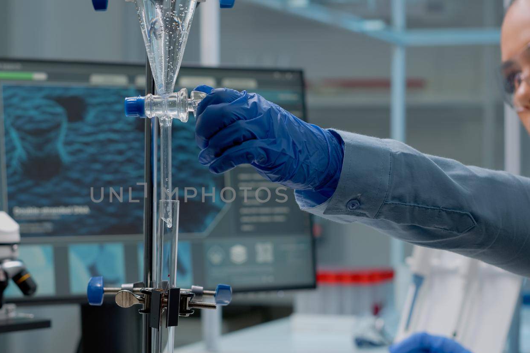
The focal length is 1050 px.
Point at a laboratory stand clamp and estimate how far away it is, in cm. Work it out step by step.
Pixel: (160, 312)
Edges: (87, 296), (227, 304)
Apparent size = √((227 − 87)² + (304 − 296)²) = 140 px
Actual size ≈ 14.8 cm
Distance = focal length × actual size / apparent size = 1050 × 14.8 / 140 = 111.0 cm
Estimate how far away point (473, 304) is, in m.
1.747
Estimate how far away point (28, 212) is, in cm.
157.3
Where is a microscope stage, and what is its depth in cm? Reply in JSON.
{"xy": [1, 325], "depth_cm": 137.3}
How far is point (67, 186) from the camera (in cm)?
160.2
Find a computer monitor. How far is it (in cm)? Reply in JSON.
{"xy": [100, 177], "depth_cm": 161.7}
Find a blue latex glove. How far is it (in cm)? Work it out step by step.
Pixel: (266, 140)
Edges: (195, 111), (340, 170)
Apparent size = √((340 − 195)² + (170 − 111)²) = 157 px
Actual size ≈ 16.9 cm
Distance = focal length × actual size / apparent size = 1050 × 16.9 / 157 = 113.0 cm
